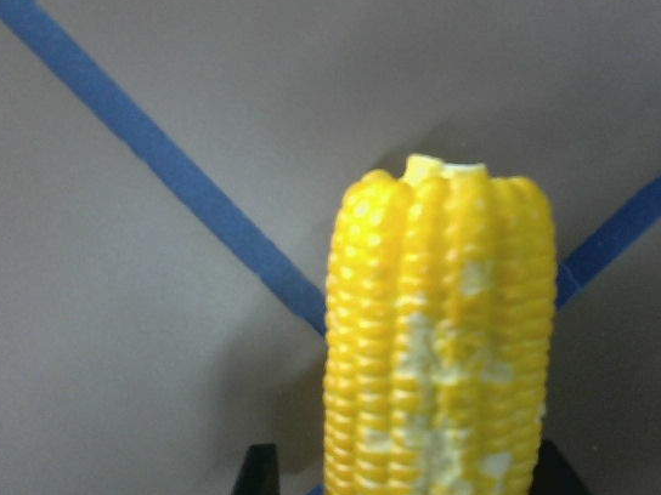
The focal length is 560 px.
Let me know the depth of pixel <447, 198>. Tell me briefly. From the viewpoint of this photo, pixel <447, 198> is 106 mm away.
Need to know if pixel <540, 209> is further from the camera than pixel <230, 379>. No.
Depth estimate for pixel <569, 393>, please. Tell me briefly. Seen from the camera, pixel <569, 393> lies at a depth of 157 mm.
